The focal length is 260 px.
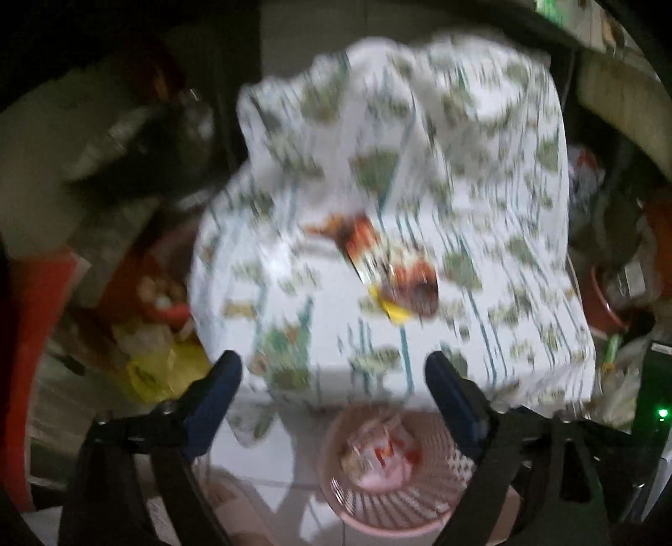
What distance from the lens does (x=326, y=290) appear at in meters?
0.303

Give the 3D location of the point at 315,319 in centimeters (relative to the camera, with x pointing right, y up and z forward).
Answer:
(-2.1, -4.0, 27.8)

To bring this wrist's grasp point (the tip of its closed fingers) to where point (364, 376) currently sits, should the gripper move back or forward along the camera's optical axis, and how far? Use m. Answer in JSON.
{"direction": "forward", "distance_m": 0.108}

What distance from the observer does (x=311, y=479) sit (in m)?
0.419

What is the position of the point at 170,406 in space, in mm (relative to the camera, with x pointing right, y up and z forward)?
(-57, -43, 69)

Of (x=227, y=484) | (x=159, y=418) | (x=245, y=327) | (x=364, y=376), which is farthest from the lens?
(x=227, y=484)

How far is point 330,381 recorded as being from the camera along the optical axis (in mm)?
235

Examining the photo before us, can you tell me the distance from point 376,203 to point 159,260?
1.377 ft

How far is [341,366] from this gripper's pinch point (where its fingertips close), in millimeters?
124

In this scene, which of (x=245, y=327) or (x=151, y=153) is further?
(x=151, y=153)

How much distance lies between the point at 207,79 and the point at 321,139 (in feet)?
1.163

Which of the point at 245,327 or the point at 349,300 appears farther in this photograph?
the point at 349,300

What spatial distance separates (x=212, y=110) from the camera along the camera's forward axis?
381 millimetres

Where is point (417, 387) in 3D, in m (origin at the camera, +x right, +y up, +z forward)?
(0.083, -0.104, 0.233)

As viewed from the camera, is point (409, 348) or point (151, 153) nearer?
point (409, 348)

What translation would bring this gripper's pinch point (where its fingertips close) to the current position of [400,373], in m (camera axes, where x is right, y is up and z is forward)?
(0.067, -0.056, 0.109)

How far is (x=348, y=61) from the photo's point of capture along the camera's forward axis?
7.95 inches

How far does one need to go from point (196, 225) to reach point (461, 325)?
0.476 m

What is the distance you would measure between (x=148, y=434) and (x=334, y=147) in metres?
0.325

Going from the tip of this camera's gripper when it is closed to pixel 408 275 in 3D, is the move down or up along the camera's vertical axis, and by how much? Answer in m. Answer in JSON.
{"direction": "up", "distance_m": 0.044}

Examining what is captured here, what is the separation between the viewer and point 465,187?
0.390m

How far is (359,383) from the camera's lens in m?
0.234

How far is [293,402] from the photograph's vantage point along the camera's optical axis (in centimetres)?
24.1

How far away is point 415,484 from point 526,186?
64.9cm

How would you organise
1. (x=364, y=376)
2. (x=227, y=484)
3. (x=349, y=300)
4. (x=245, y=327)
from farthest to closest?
(x=227, y=484)
(x=349, y=300)
(x=245, y=327)
(x=364, y=376)

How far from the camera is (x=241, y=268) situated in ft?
1.046

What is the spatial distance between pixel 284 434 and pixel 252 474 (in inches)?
4.79
